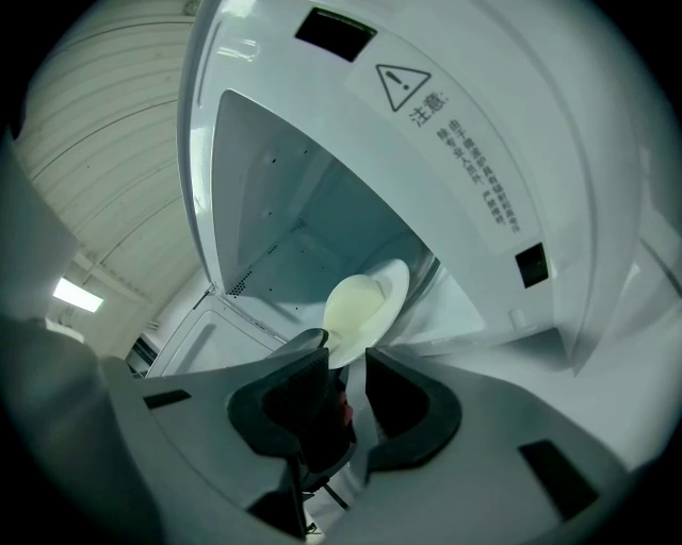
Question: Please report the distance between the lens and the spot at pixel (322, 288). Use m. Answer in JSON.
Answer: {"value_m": 0.365}

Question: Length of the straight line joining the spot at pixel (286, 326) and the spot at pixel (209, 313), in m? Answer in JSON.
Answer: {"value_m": 0.139}

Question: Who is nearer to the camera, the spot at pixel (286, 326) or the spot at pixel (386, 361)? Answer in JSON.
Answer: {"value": "spot at pixel (386, 361)"}

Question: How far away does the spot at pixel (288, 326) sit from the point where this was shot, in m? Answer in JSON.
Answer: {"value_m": 0.288}

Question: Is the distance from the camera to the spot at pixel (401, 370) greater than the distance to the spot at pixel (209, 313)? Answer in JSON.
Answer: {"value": false}

